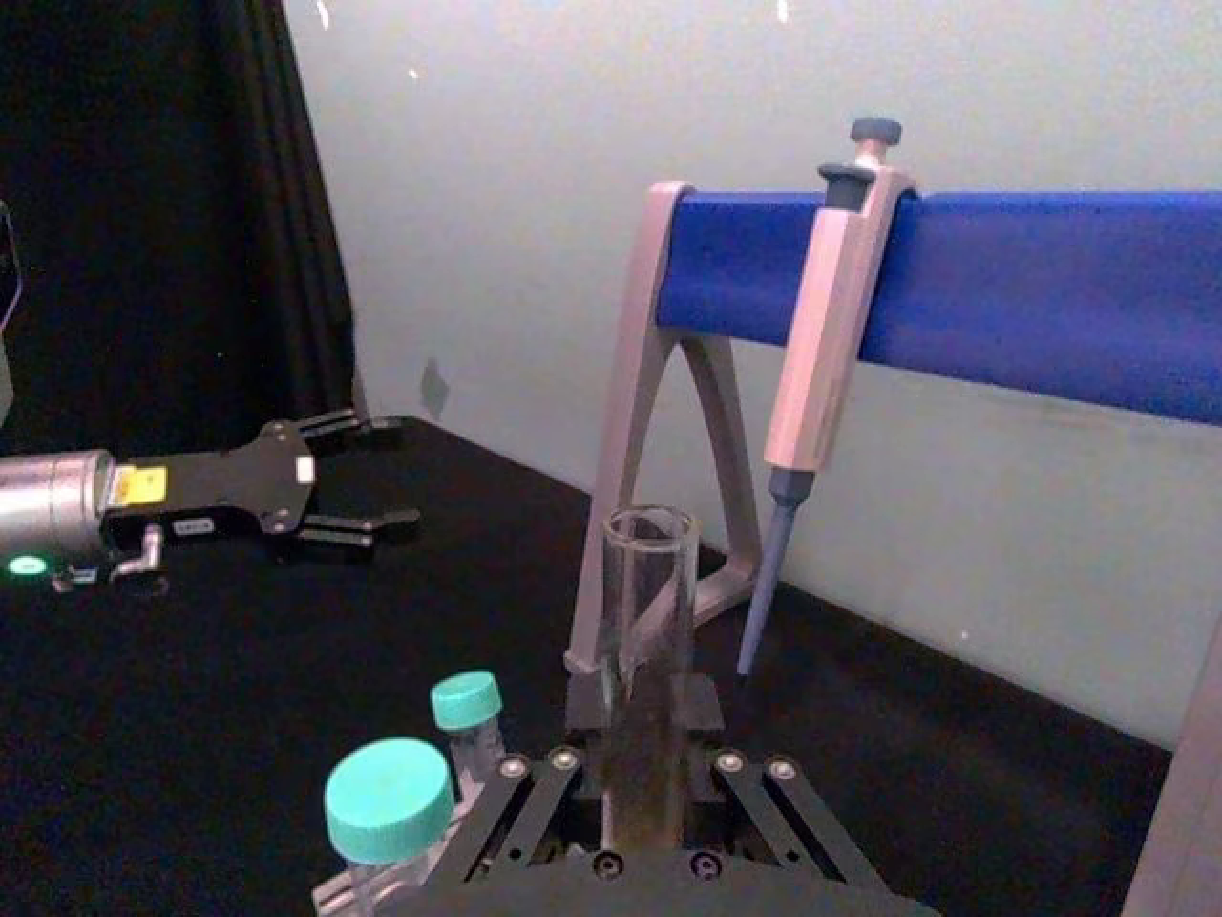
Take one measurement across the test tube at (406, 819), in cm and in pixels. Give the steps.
Actual size ≈ 3.2 cm
Opposite edges: (332, 840), (453, 806)
Size in pixels = sqrt((453 - 332)^2 + (840 - 806)^2) = 126 px
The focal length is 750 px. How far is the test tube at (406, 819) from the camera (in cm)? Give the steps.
Depth = focal length * actual size / size in pixels = 750 * 3.2 / 126 = 19.0 cm
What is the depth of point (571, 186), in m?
0.601
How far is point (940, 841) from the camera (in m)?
0.325
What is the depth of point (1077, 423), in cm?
36.6
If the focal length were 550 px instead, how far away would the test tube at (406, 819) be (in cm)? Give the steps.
Depth = focal length * actual size / size in pixels = 550 * 3.2 / 126 = 14.0 cm
